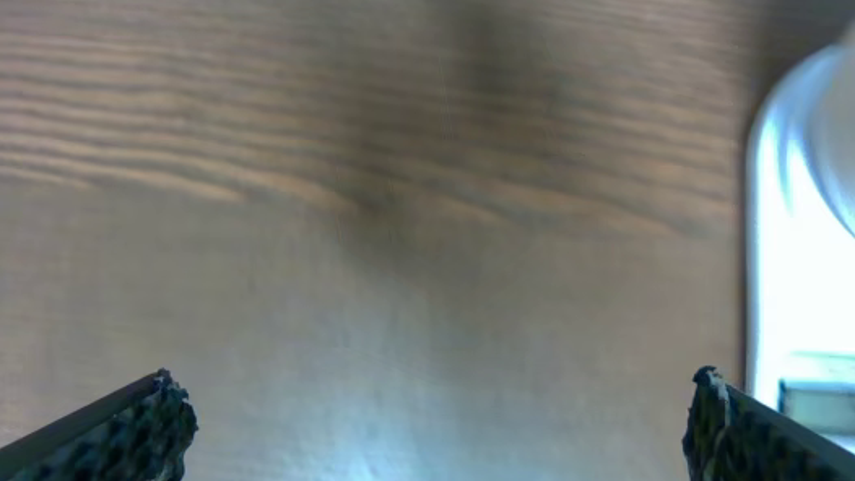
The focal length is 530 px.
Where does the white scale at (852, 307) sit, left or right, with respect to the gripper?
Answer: right
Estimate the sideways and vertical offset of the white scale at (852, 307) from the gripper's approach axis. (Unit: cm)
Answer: 19.4cm to the right, then 7.2cm down
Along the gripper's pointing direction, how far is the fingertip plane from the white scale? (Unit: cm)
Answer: 13.4cm
